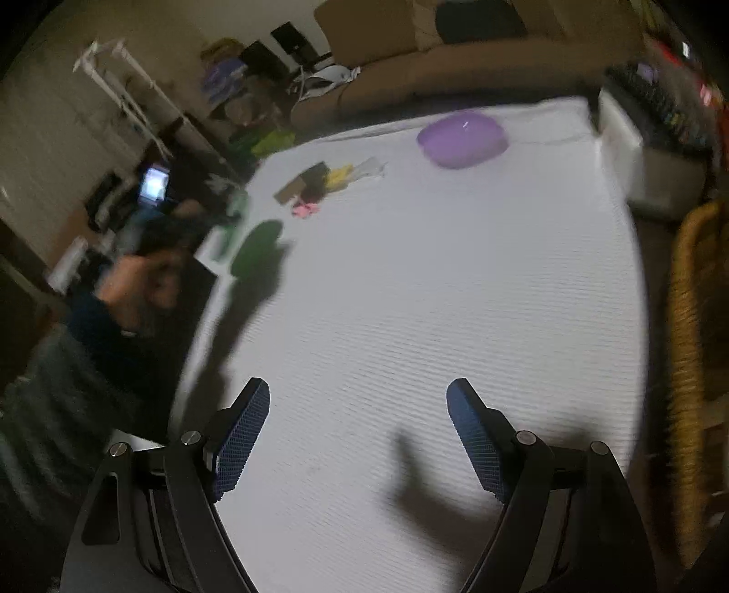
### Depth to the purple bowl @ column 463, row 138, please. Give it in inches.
14.8 inches.

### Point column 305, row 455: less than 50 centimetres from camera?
Yes.

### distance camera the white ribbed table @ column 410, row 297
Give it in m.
0.294 metres.

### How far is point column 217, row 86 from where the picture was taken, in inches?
54.0 inches.

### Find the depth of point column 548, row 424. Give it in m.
0.168 metres.

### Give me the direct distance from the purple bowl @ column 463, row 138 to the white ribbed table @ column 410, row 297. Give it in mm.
296 millimetres.

